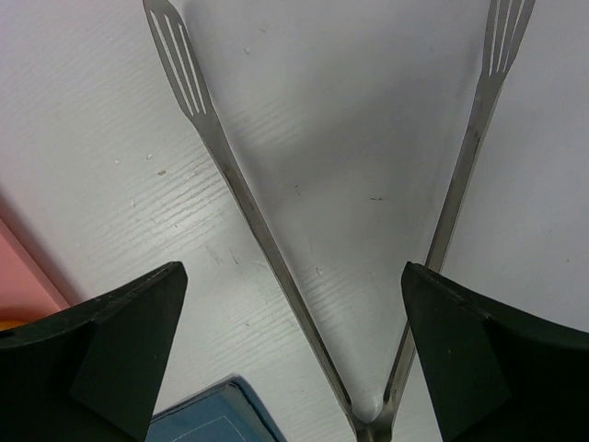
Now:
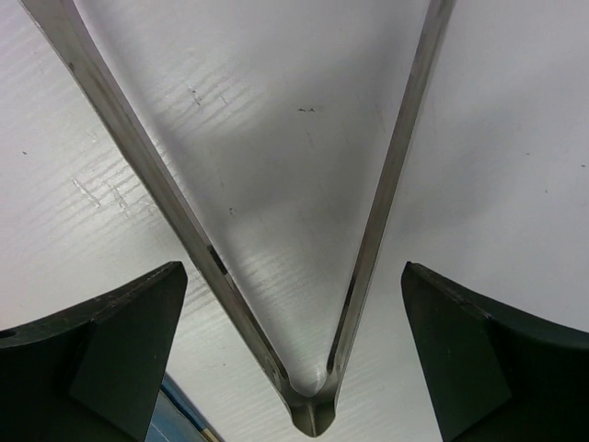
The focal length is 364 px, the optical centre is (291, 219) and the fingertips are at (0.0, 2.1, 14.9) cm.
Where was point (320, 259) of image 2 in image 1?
[383, 309]
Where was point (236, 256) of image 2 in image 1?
[319, 304]
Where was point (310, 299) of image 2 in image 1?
[374, 341]
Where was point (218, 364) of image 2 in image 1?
[298, 390]
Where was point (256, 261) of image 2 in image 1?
[334, 308]
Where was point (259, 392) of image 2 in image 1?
[328, 417]
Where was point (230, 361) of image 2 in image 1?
[307, 388]
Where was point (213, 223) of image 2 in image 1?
[304, 278]
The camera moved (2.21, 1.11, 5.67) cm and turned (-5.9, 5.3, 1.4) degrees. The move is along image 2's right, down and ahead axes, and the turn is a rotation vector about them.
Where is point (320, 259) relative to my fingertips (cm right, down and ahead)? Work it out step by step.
Same point in image 1: (383, 309)
Lens distortion: small
Corrected for the turn = (383, 309) rotated by (5.9, -5.3, -1.4) degrees = (348, 267)
Disparity in x = 348 - 320 = 28 px
Pixels from centre = 348 - 291 = 57 px
Depth = (focal length * move right - pixels from centre * move ahead) / disparity = (364 * 2.21 - 57 * 5.67) / 28 = (804.44 - 323.19) / 28 = 481.25 / 28 = 17.2 cm
Right of the camera = (x - centre x) * depth / focal length = (320 - 291) * 17.2 / 364 = 1.4 cm
Down from the camera = (y - centre y) * depth / focal length = (259 - 219) * 17.2 / 364 = 1.9 cm
From the fingertips = (right, down, depth) - fingertips = (1.4, 1.9, 17.2) - (0.0, 2.1, 14.9) = (1.4, -0.2, 2.3) cm
Is that point where the fingertips would close? no
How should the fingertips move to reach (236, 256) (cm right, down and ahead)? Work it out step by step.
Same point in image 1: (319, 304)
Lens distortion: small
Corrected for the turn = (319, 304) rotated by (5.9, -5.3, -1.4) degrees = (287, 265)
Disparity in x = 287 - 236 = 51 px
Pixels from centre = 287 - 291 = -4 px
Depth = (focal length * move right - pixels from centre * move ahead) / disparity = (364 * 2.21 - (-4) * 5.67) / 51 = (804.44 - (-22.68)) / 51 = 827.12 / 51 = 16.2 cm
Right of the camera = (x - centre x) * depth / focal length = (236 - 291) * 16.2 / 364 = -2.4 cm
Down from the camera = (y - centre y) * depth / focal length = (256 - 219) * 16.2 / 364 = 1.6 cm
From the fingertips = (right, down, depth) - fingertips = (-2.4, 1.6, 16.2) - (0.0, 2.1, 14.9) = (-2.4, -0.5, 1.3) cm
Is that point where the fingertips would close? maybe
